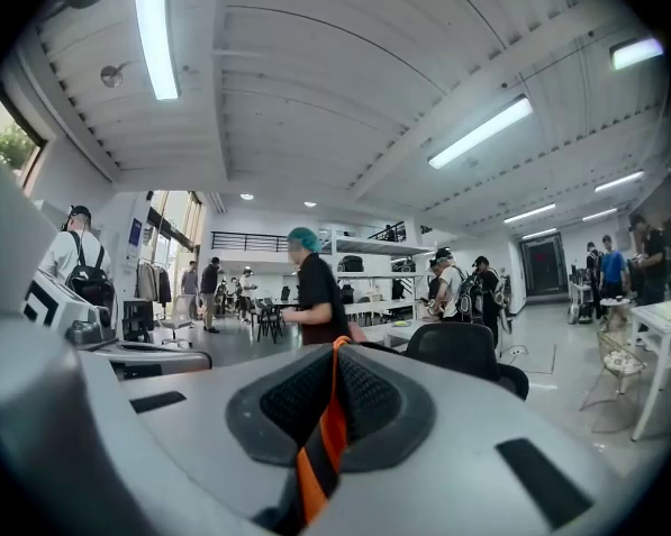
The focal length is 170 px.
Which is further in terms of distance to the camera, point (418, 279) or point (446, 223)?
point (446, 223)

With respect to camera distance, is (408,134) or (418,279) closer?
(408,134)

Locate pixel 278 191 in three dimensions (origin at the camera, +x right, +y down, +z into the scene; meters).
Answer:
(-0.831, -1.104, 2.245)

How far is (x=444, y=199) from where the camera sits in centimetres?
285.8

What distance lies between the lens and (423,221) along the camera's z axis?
3.38 meters

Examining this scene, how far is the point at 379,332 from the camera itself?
88.67 inches

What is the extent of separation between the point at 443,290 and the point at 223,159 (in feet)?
9.28

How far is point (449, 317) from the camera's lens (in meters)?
1.52

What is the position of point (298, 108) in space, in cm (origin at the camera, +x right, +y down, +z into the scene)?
(-34.4, -148.5, 119.2)

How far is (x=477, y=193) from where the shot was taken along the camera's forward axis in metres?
2.48

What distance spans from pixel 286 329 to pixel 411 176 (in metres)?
4.13

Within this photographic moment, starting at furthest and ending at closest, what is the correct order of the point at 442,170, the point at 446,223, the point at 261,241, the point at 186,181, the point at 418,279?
the point at 261,241
the point at 446,223
the point at 418,279
the point at 442,170
the point at 186,181

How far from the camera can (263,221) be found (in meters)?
6.13

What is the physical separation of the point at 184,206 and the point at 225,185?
430.8cm

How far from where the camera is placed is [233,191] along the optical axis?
6.722 feet

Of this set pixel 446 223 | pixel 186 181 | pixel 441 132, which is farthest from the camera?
pixel 446 223

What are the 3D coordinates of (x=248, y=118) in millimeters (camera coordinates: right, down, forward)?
(-856, -1471, 1217)

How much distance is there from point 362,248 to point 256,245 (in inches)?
192.68

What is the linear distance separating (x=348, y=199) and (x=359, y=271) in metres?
1.29

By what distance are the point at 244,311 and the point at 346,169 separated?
14.944 feet

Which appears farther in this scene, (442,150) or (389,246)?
(389,246)

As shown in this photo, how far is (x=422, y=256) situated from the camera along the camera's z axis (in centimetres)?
301.4

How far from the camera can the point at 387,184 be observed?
2522mm
